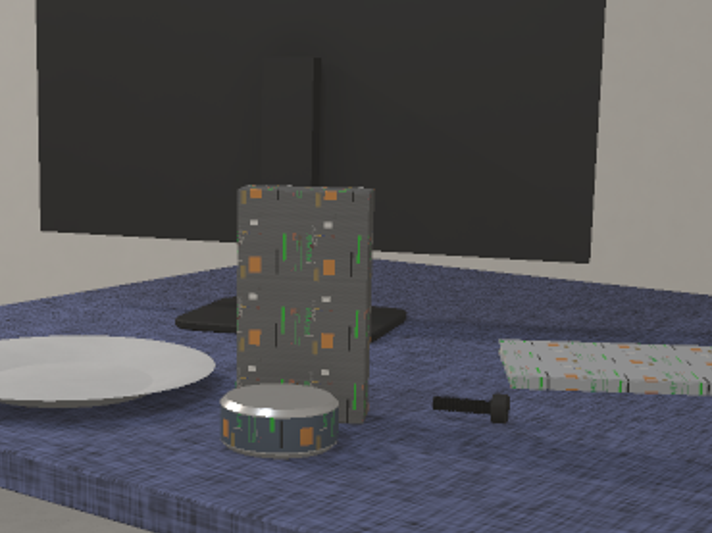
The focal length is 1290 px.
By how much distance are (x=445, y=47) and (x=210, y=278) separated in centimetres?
53.2

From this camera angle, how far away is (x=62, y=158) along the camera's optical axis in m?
1.440

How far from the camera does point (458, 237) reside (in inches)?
52.08

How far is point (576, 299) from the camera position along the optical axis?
5.225ft

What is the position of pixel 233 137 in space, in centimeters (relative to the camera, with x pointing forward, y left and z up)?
(137.8, 13.0, 13.7)

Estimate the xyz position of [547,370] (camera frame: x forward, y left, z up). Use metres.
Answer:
(1.142, -0.167, -0.091)

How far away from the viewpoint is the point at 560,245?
1.295m

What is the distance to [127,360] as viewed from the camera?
1.150 metres

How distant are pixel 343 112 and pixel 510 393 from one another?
38.6 cm

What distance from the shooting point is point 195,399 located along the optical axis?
3.436 feet

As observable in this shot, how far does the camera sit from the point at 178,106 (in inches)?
54.81

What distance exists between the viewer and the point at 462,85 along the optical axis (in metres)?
1.302

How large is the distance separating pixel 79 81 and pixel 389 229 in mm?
387

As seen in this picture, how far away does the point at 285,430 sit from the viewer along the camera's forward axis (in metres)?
0.882

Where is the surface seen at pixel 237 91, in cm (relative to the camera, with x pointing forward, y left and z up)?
(137.1, 12.5, 18.5)

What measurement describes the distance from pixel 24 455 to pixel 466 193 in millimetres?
589
